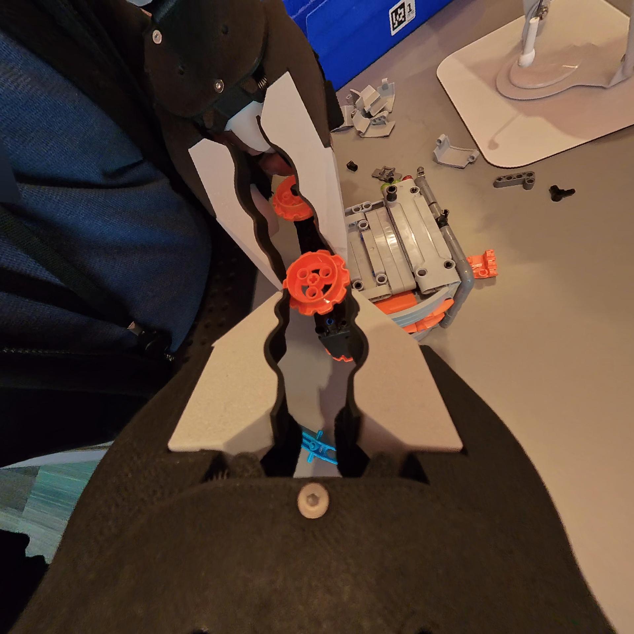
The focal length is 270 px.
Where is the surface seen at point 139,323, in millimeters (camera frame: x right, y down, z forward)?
(-178, 7, 267)

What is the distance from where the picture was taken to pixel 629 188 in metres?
0.224

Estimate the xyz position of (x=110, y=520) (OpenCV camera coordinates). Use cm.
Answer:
(-3.9, 3.8, 5.0)

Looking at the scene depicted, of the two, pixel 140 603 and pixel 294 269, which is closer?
pixel 140 603

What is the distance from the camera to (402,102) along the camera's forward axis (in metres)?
0.370

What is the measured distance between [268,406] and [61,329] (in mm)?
235

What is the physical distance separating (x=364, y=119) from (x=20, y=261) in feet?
1.326

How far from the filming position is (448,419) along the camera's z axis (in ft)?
0.226

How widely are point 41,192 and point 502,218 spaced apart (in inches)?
14.93

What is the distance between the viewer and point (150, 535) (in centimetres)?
4.5

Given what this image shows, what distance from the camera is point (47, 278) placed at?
0.196 meters

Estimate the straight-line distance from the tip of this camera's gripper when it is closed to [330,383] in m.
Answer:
0.140

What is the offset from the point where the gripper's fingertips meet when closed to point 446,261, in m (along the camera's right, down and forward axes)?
(0.080, -0.020, 0.013)

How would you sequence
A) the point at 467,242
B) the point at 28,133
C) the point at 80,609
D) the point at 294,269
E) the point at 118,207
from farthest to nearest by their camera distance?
1. the point at 467,242
2. the point at 118,207
3. the point at 28,133
4. the point at 294,269
5. the point at 80,609

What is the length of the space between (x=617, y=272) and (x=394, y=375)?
250mm

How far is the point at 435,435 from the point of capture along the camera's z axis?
0.214 feet

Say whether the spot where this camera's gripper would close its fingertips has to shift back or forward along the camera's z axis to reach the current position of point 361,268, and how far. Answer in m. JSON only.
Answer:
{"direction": "forward", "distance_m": 0.037}

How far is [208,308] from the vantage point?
347 millimetres

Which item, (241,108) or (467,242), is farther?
(467,242)

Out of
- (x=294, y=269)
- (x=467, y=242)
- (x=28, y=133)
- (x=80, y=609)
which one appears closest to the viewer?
(x=80, y=609)

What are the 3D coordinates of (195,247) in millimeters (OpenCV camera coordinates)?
(-147, -84, 323)

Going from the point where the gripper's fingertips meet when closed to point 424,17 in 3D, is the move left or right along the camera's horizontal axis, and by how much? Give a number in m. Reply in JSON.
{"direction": "right", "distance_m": 0.164}

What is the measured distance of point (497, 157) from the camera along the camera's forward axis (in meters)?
0.280

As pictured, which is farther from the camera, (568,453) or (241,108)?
(568,453)

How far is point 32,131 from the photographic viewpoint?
7.17 inches

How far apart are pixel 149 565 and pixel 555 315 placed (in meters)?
0.279

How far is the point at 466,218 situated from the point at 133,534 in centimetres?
32.3
